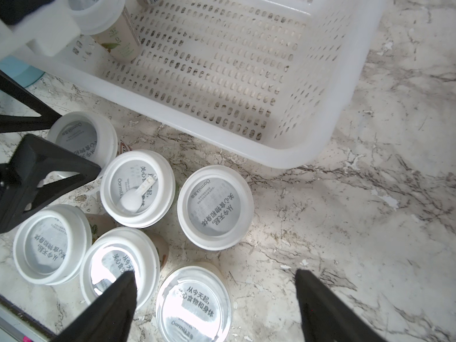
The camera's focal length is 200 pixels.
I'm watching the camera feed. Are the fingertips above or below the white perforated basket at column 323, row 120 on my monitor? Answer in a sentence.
The fingertips appear below the white perforated basket at column 323, row 120 in the photo.
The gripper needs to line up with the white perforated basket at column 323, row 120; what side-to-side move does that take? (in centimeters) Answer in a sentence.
Measured left/right from the fingertips, the white perforated basket sits 8cm right.
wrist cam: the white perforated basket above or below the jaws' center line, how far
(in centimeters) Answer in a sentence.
In the end effector frame, the vertical misalignment between the approach axis and the white perforated basket is 6cm up.
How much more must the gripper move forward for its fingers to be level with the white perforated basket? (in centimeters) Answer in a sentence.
Ignoring sideways offset, the white perforated basket is ahead of the fingertips along the gripper's axis by 8cm.
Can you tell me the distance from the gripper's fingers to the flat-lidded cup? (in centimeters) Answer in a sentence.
The distance from the fingertips to the flat-lidded cup is 10cm.
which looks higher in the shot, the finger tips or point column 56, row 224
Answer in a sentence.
In the shot, point column 56, row 224 appears higher than the finger tips.
